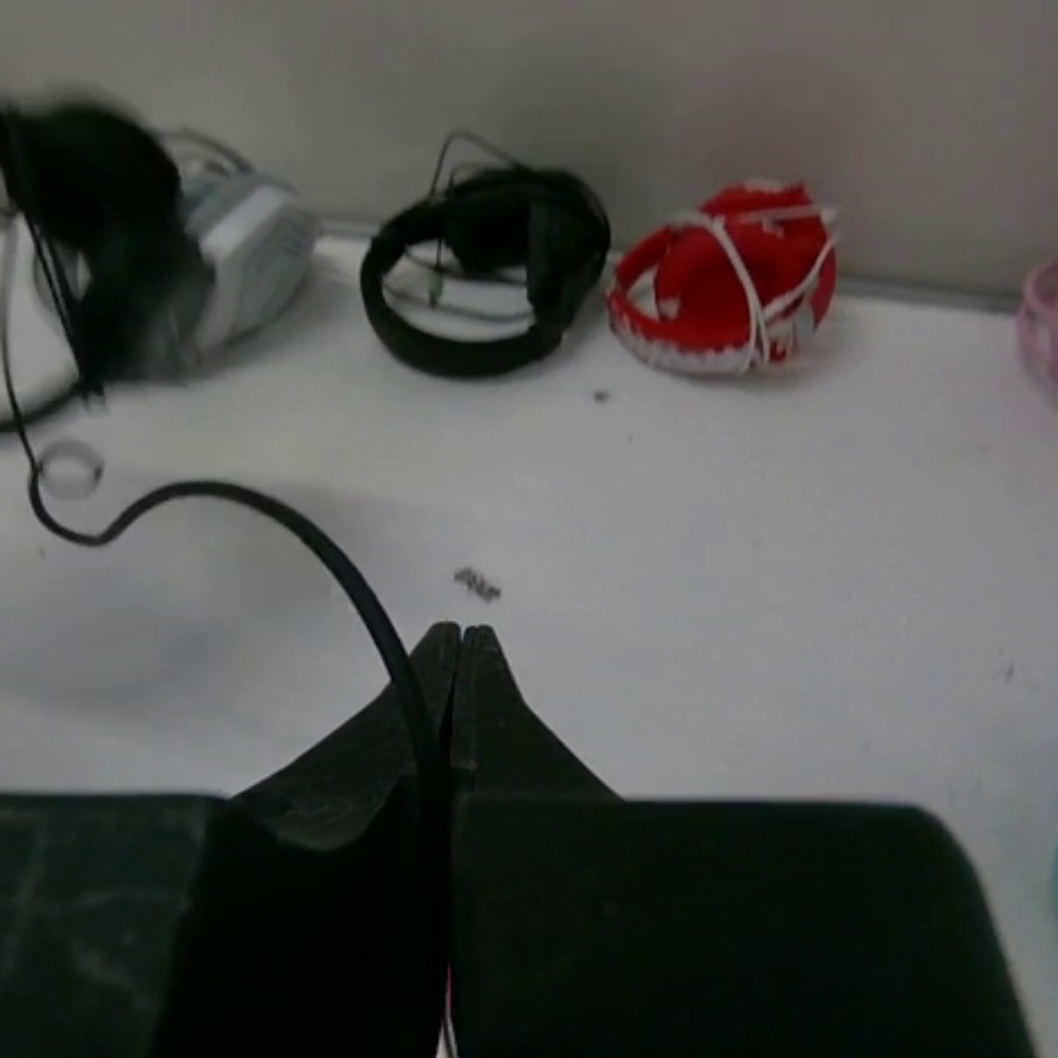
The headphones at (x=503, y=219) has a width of 175 millimeters.
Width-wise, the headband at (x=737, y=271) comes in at 147 millimeters.
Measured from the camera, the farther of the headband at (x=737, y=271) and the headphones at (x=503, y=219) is the headphones.
